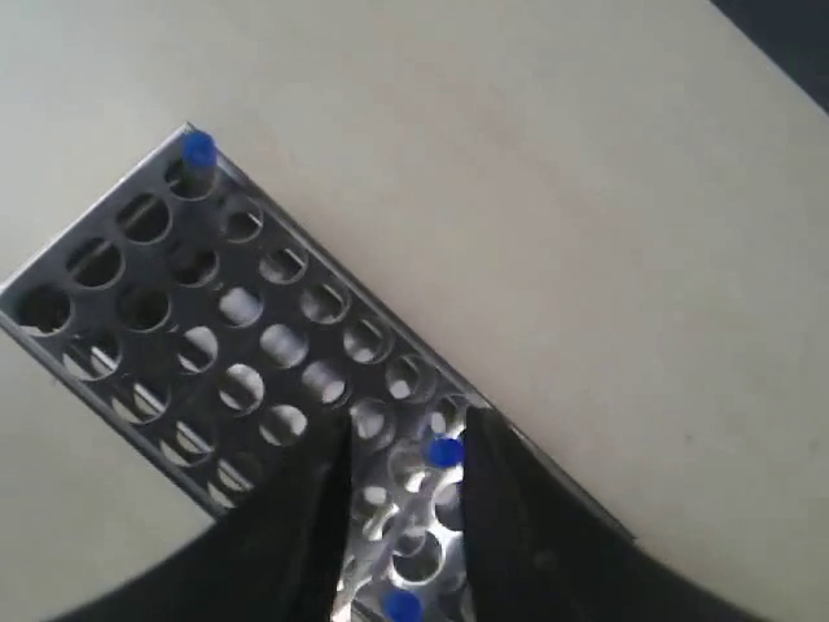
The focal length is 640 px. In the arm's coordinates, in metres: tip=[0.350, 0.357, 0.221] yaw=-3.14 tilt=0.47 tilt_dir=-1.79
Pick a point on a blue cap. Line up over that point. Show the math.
Blue cap: at (407, 603)
Going straight down, the gripper lands at: (364, 393)
Gap right in the image ≈ 0.017 m
Gap up in the image ≈ -0.073 m
Image right, in the arm's axes = (cos(yaw), sin(yaw)) = (cos(-3.14), sin(-3.14)) = (-1.000, -0.002)
Image up, in the arm's axes = (-sin(yaw), cos(yaw)) = (0.002, -1.000)
Move = gap right × image right + gap up × image up = 0.017 × (-1.000, -0.002) + (-0.073) × (0.002, -1.000) = (-0.017, 0.073) m
Target = tip + move = (0.350, 0.357) + (-0.017, 0.073) = (0.333, 0.430) m
Distance to move = √((-0.017)² + 0.073²) = 0.075 m
Lined up before moving (within 0.02 m)? 0.075 ≥ 0.02, so no
